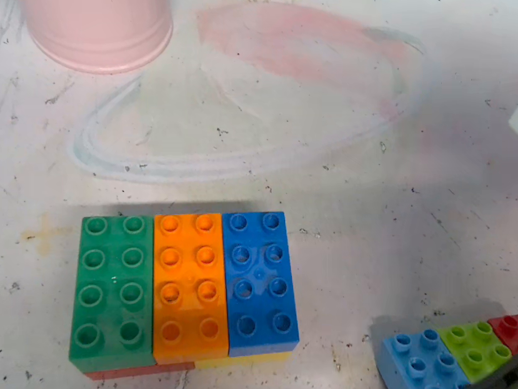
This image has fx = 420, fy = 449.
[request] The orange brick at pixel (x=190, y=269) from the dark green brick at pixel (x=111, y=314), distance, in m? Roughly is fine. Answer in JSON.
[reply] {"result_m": 0.04}
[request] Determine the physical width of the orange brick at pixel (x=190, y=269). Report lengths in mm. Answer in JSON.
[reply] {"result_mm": 31}
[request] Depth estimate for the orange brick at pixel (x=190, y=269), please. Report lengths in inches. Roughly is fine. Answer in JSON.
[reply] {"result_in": 8}
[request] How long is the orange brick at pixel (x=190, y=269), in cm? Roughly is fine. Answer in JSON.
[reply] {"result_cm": 7}
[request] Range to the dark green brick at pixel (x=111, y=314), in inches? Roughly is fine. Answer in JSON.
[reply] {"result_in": 7}
